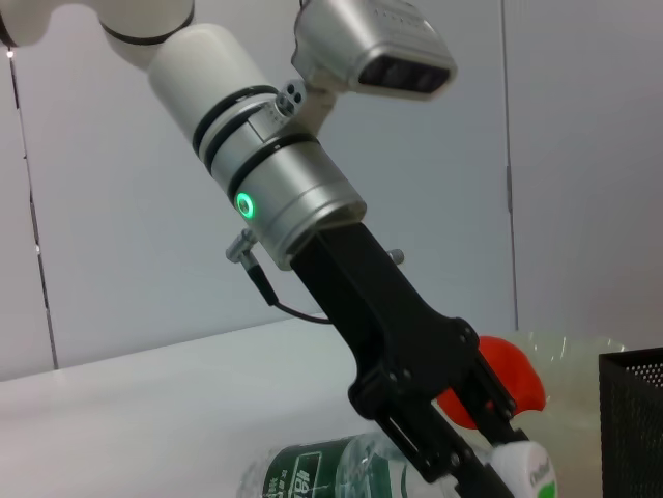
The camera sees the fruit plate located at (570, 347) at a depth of 56.5 centimeters.
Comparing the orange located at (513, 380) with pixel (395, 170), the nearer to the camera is the orange located at (513, 380).
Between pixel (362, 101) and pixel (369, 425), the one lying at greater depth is pixel (362, 101).
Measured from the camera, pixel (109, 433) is 58.1 centimeters away.
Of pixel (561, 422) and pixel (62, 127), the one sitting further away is pixel (62, 127).
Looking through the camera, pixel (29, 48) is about 77.3 centimeters away.
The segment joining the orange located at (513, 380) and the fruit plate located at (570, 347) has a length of 9.7 centimeters.
